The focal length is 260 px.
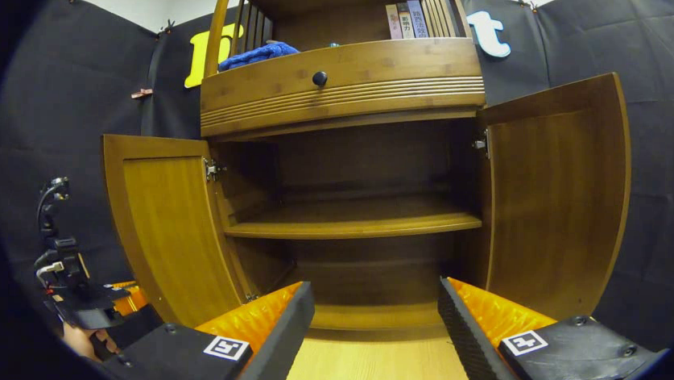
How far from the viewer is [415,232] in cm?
45.6

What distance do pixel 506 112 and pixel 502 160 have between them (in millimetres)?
87

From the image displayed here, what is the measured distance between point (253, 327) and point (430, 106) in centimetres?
42.2

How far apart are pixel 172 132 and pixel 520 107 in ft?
3.883

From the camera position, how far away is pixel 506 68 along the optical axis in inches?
32.00

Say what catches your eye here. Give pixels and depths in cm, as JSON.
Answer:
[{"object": "small dark knob", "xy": [318, 78], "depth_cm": 40.1}, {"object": "blue cloth", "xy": [257, 55], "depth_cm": 47.4}]

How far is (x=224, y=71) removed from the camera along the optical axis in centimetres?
49.8

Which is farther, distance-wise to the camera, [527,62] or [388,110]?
[527,62]

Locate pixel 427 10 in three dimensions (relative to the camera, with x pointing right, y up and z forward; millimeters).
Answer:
(259, 618, 565)

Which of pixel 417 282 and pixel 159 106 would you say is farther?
pixel 159 106

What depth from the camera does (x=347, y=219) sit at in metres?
0.578

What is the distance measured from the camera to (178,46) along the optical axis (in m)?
0.853

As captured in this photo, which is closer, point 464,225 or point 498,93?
point 464,225

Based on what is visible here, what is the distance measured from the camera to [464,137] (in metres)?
0.502

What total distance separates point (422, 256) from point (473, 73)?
2.317 ft

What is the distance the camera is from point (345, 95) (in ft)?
1.368

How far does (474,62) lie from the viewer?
14.15 inches

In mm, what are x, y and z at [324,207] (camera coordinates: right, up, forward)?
(-34, -57, 717)
